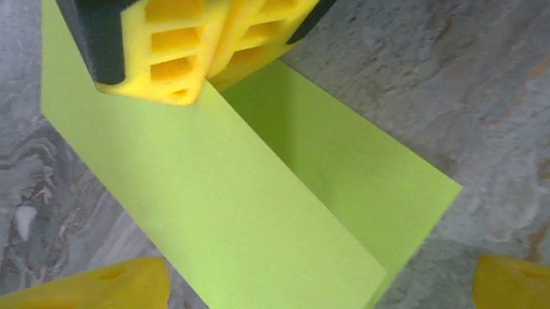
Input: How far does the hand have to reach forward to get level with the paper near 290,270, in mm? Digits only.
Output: 6
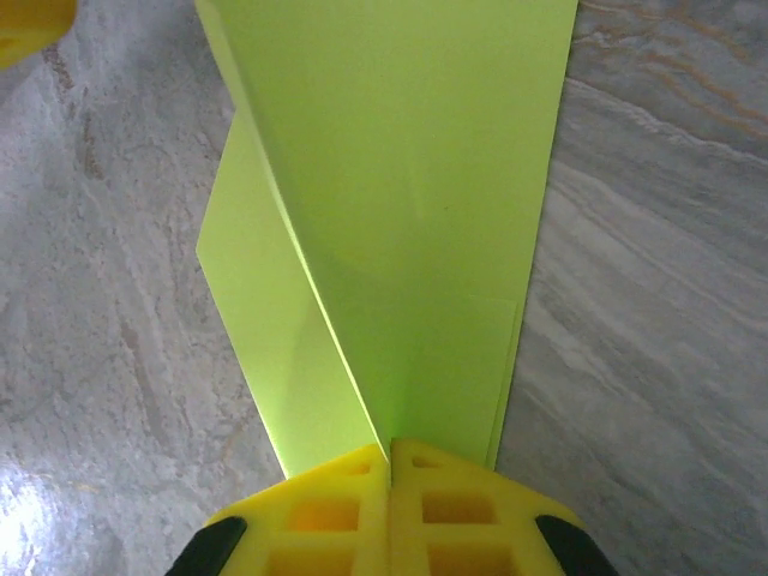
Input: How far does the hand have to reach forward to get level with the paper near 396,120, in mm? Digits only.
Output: 52
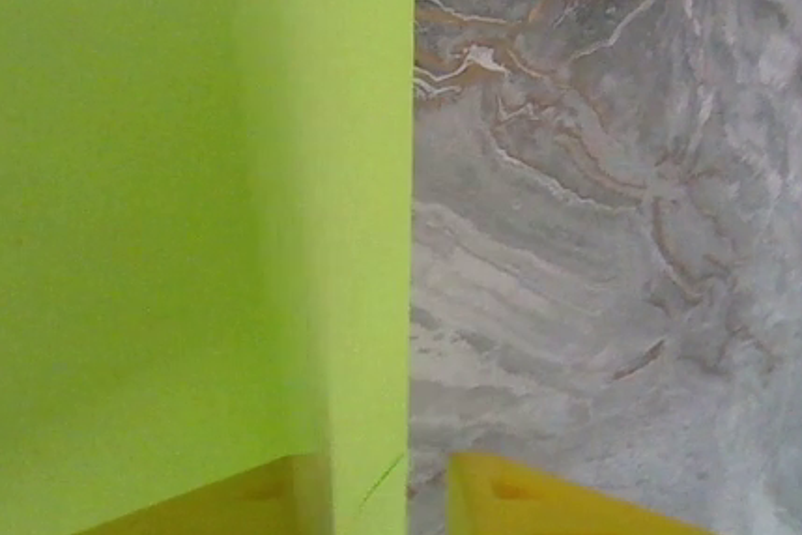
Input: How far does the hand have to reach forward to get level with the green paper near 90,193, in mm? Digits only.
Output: 15
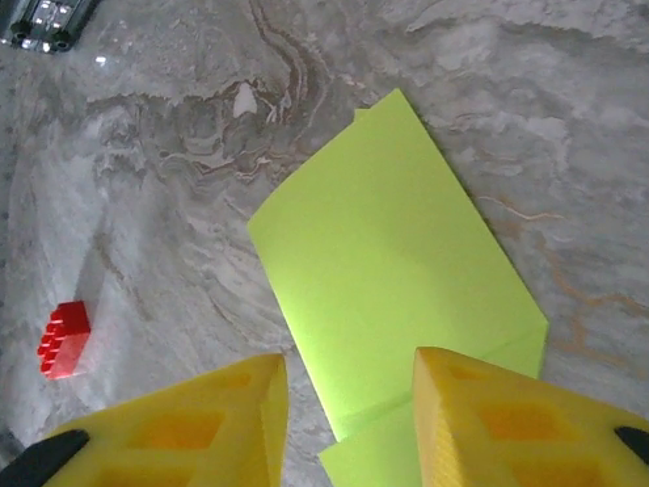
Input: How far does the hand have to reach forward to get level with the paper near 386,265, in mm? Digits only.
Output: 84
